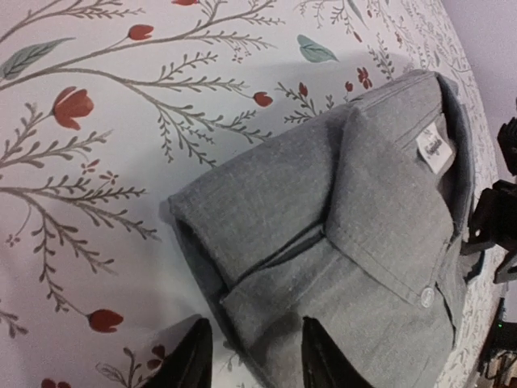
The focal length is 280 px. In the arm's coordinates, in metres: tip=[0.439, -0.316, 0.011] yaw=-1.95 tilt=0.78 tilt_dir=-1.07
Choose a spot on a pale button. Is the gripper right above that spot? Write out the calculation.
Pale button: pixel (428, 294)
Where the gripper would land: (257, 329)
Gap right in the image ~ 0.107 m
Gap up in the image ~ -0.005 m, after correcting for the viewing angle (in raw pixels, the point is above the landing spot)
Image right, in the arm's axes = (cos(yaw), sin(yaw)) = (cos(-1.95), sin(-1.95)) = (-0.370, -0.929)
Image up, in the arm's axes = (-sin(yaw), cos(yaw)) = (0.929, -0.370)
Move = gap right * image right + gap up * image up = 0.107 * (-0.370, -0.929) + (-0.005) * (0.929, -0.370) = (-0.044, -0.098) m
Goal = tip + move = (0.439, -0.316) + (-0.044, -0.098) = (0.395, -0.414) m
Distance to move = sqrt((-0.044)**2 + (-0.098)**2) = 0.107 m
Lined up (within 0.02 m)? 0.107 >= 0.02, so no
